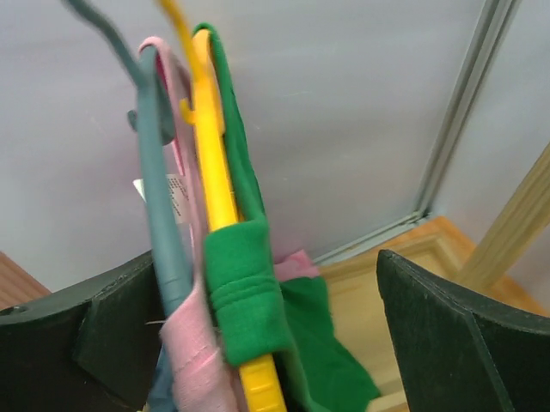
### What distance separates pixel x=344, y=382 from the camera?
about 47.6 centimetres

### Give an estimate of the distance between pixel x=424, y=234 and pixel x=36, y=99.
about 64.5 centimetres

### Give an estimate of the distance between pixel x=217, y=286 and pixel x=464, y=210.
about 67.5 centimetres

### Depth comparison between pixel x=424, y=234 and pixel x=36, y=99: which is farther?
pixel x=424, y=234

